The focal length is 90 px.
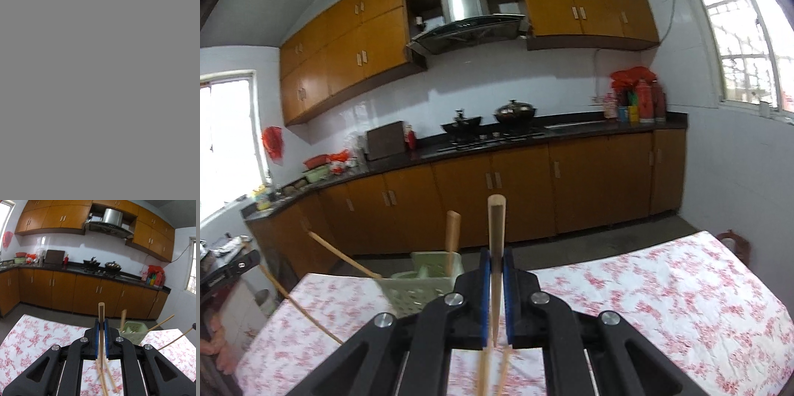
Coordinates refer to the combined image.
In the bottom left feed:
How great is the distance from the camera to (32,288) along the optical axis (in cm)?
133.4

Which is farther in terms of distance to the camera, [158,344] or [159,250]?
[159,250]

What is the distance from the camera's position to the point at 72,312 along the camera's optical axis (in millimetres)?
1641

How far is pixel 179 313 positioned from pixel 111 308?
1417 millimetres

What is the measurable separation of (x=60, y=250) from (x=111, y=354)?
6.761 feet

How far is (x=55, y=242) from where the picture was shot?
1572 millimetres

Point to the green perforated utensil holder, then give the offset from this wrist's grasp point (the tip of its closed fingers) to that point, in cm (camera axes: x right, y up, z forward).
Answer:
[134,332], offset (12.0, -8.8, 16.2)

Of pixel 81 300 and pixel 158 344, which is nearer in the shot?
pixel 158 344

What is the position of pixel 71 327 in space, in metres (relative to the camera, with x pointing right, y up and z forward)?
(-0.133, -0.150, 0.444)

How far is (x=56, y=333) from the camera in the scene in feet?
1.26

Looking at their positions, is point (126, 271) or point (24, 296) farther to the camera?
point (126, 271)

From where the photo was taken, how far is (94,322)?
1.56 meters

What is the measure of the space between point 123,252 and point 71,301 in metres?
1.48

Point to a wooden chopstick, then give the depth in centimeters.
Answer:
[101,314], 10.9 centimeters

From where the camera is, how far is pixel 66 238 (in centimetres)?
157.8

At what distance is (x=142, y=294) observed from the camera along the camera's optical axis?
5.176ft

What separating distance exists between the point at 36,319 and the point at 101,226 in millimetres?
1572

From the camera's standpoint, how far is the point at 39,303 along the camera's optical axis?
57.39 inches

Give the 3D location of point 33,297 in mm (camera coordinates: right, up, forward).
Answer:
(-1166, 18, 1397)
